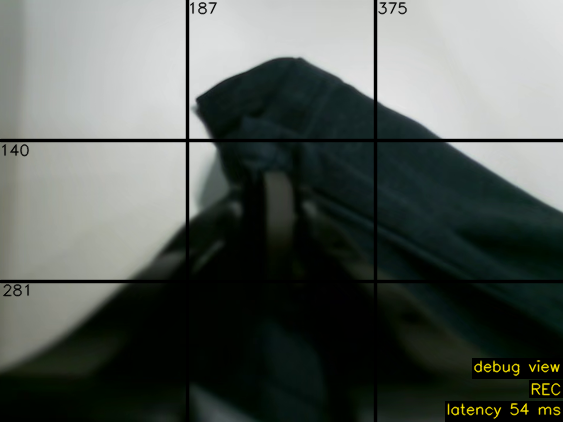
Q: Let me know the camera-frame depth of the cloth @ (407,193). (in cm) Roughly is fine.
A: 14 centimetres
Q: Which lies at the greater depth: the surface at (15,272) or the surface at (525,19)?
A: The surface at (525,19)
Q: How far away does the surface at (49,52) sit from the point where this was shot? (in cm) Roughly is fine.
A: 13 centimetres
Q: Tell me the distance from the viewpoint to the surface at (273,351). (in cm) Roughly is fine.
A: 11 centimetres
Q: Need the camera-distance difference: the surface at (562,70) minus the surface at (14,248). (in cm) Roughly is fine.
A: 7 centimetres
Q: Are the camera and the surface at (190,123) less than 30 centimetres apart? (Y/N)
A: Y
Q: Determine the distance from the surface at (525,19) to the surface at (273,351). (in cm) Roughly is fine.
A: 23 centimetres
